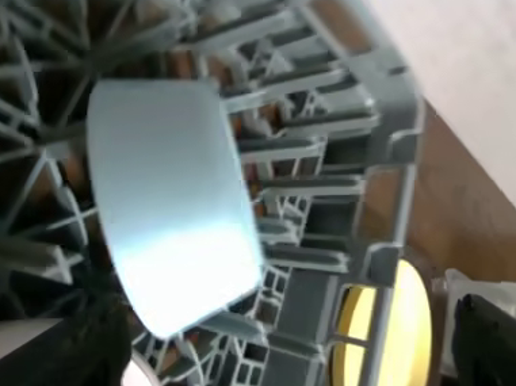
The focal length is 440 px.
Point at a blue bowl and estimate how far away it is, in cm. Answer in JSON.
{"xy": [169, 218], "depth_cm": 15.9}
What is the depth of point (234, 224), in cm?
17.2
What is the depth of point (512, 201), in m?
0.905
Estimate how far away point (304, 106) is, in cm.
36.7
